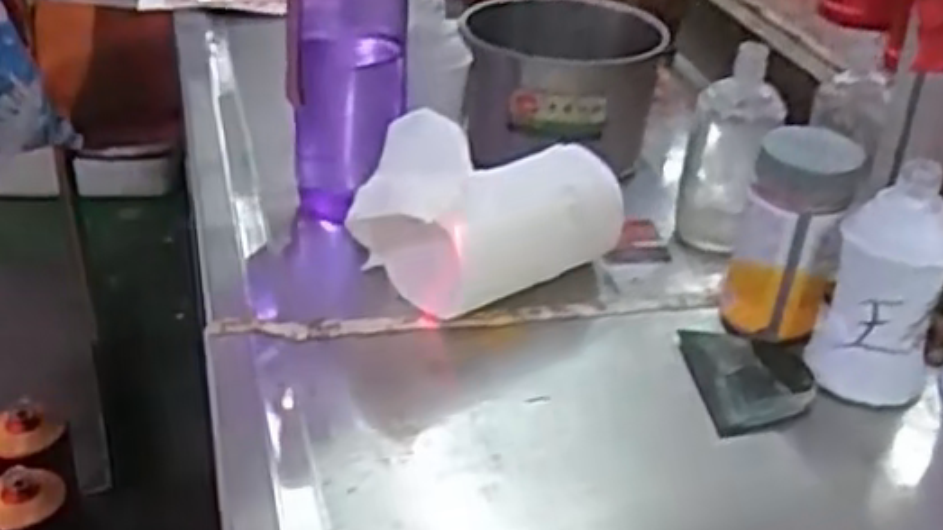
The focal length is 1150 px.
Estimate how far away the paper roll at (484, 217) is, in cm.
67.1
